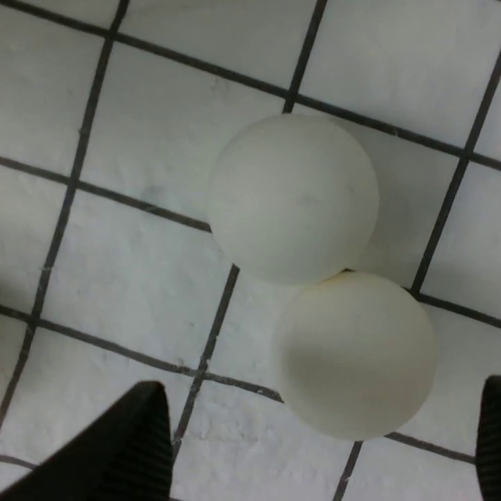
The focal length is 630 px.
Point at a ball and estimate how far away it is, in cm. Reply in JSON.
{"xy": [293, 186], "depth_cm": 14.5}
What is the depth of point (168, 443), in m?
0.114
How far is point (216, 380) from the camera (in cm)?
18.1
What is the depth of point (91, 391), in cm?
18.1
